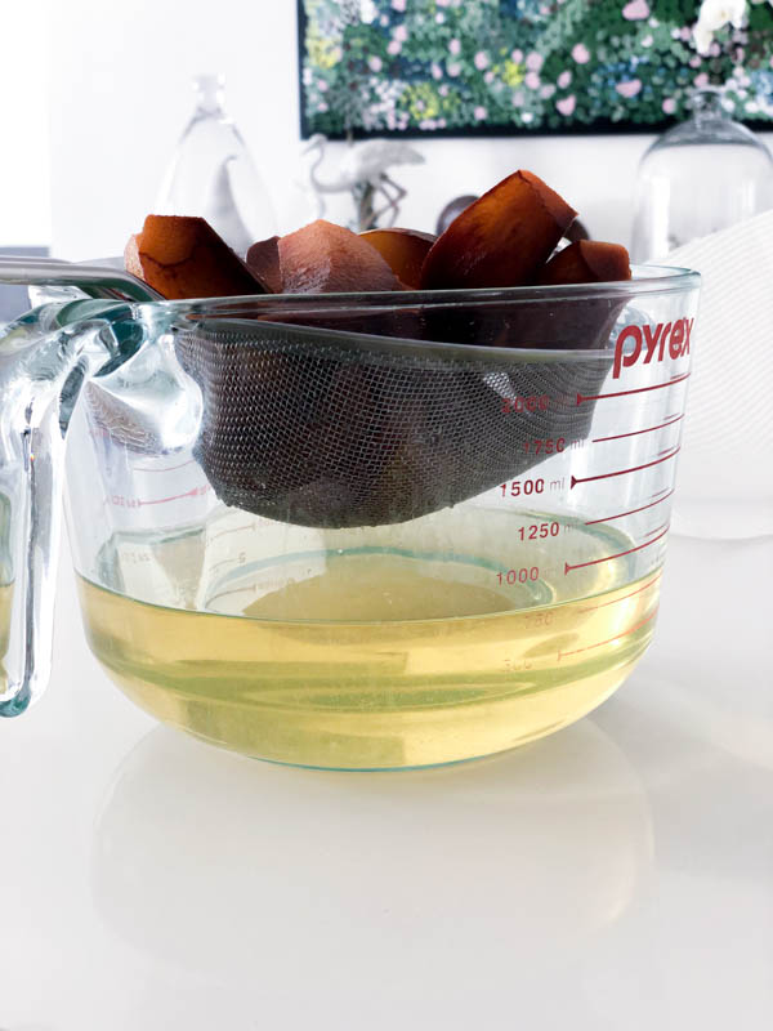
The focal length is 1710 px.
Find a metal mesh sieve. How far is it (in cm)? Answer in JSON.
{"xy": [378, 414], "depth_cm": 58.6}
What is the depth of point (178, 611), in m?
0.613
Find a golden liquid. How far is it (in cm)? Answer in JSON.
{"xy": [374, 661], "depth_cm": 58.7}
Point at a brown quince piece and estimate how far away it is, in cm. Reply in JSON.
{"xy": [499, 236], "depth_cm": 62.3}
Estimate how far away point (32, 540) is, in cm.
55.4
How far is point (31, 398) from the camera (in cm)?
54.9
